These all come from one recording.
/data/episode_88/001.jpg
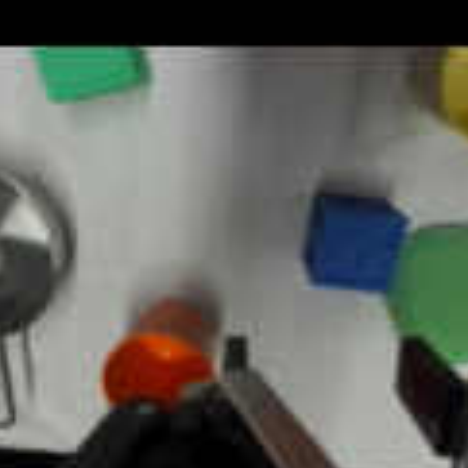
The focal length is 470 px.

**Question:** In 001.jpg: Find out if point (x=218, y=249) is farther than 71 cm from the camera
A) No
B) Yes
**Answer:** A

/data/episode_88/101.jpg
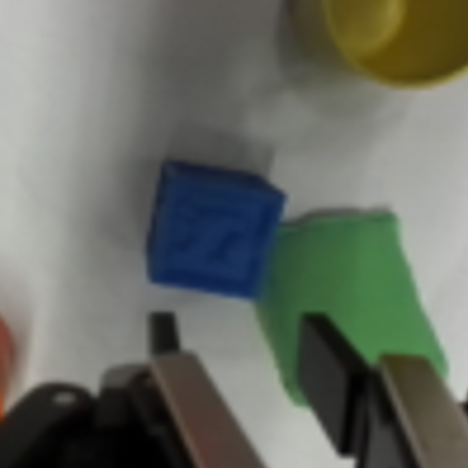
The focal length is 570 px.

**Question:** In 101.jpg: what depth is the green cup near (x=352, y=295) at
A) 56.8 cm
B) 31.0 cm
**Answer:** B

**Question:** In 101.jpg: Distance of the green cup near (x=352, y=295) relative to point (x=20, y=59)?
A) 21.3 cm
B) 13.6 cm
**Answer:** A

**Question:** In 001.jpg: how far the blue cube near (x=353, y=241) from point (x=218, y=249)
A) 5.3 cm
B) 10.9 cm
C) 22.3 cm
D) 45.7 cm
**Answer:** B

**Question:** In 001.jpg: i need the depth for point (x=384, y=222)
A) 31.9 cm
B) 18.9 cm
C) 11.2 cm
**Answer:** A

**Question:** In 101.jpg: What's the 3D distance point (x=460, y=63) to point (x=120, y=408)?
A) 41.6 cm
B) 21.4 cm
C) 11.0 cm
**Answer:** B

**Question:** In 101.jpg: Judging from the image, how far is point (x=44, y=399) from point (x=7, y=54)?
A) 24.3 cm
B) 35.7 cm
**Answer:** A

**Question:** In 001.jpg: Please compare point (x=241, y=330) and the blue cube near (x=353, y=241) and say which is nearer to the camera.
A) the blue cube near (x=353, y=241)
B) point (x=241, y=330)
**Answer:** A

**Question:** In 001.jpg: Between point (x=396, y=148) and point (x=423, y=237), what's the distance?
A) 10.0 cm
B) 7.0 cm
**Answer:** B

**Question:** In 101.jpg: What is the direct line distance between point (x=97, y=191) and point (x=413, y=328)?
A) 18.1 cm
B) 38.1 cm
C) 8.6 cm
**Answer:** A

